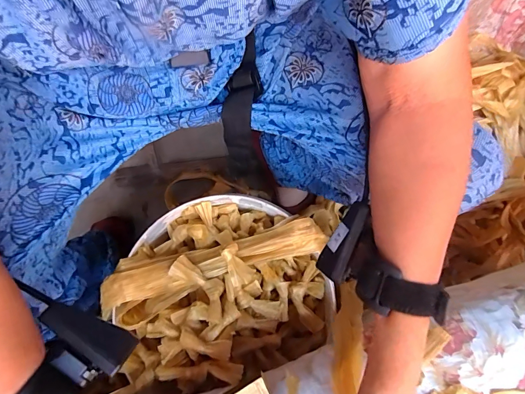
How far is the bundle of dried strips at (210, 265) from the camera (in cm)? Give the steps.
Opposite edges: (101, 291), (318, 227)
True span ≈ 26.8 cm
Span in pixels = sqrt((318 - 101)^2 + (291 - 227)^2) = 226 px
Focal length ≈ 350 px
Depth = focal length * true span / span in pixels = 350 * 26.8 / 226 = 41.5 cm
